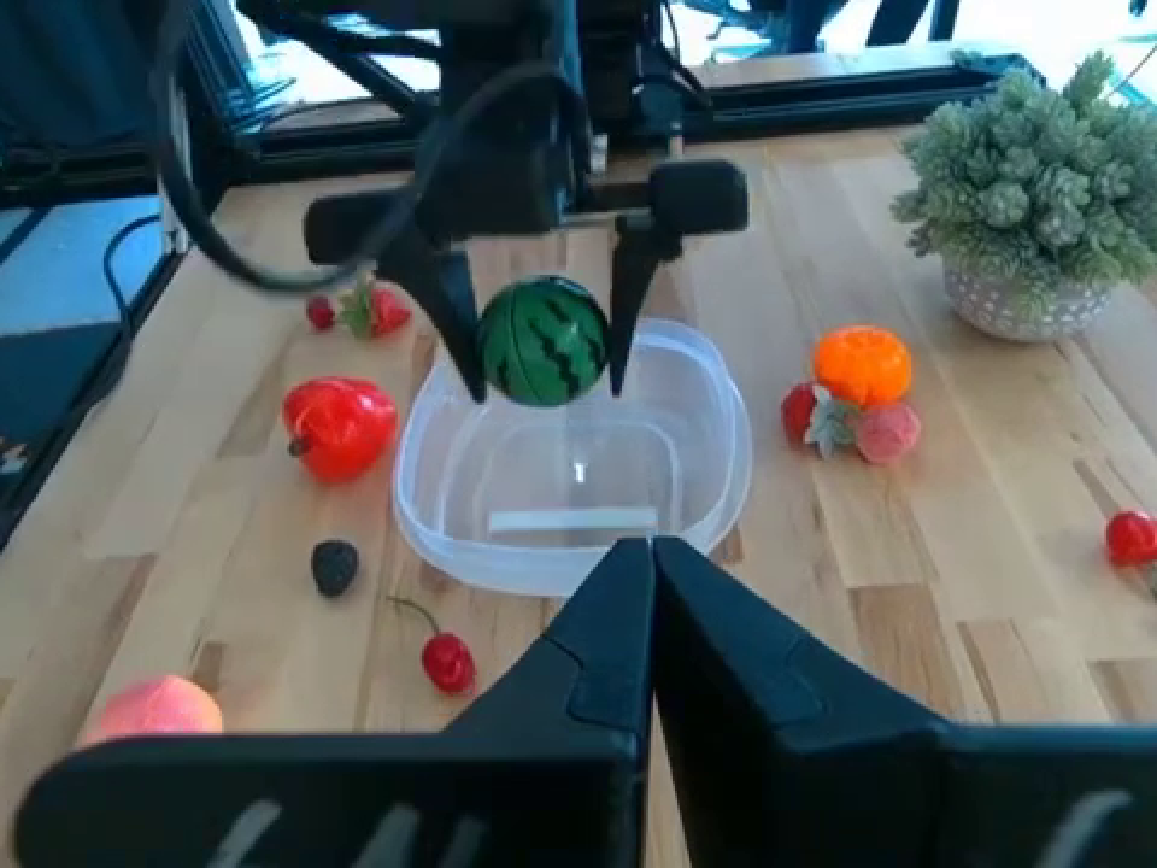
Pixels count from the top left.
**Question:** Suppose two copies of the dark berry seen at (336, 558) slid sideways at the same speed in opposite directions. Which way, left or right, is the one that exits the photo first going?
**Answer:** left

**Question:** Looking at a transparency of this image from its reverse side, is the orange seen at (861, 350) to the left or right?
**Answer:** left

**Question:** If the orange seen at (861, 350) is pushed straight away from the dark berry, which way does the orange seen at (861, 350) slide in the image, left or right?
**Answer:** right

